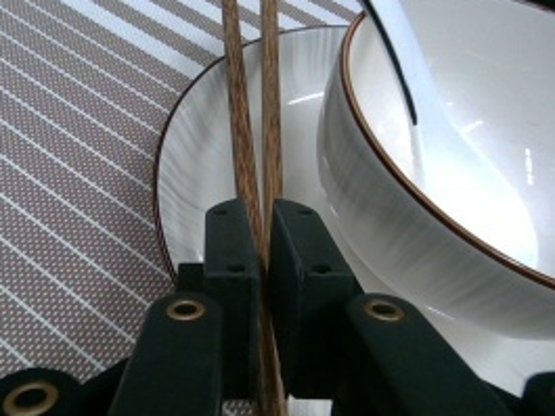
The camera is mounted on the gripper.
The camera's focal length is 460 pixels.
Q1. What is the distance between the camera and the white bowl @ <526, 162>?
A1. 170 mm

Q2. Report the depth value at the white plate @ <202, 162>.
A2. 171 mm

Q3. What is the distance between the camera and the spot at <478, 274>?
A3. 106 mm

